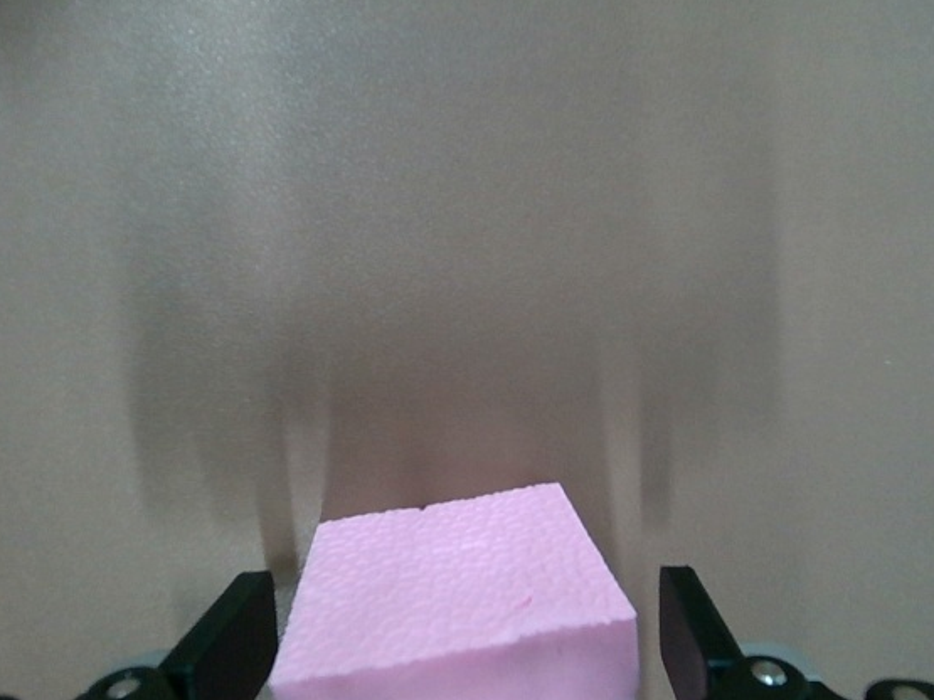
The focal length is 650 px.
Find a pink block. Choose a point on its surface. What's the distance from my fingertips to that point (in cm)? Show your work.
Where the fingertips would meet: pixel (467, 579), depth ≈ 16.4 cm
Pink block: pixel (467, 621), depth ≈ 11.4 cm
Forward = object depth - fingertip depth = 11.4 - 16.4 = -5.0 cm
Right of the fingertips ≈ 0.3 cm
Down from the fingertips ≈ -1.1 cm
Distance = √(forward² + right² + down²) = √((-5.0)² + 0.3² + (-1.1)²) = 5.1 cm
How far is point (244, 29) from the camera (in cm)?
14.0
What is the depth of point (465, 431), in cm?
16.1
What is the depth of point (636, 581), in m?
0.174
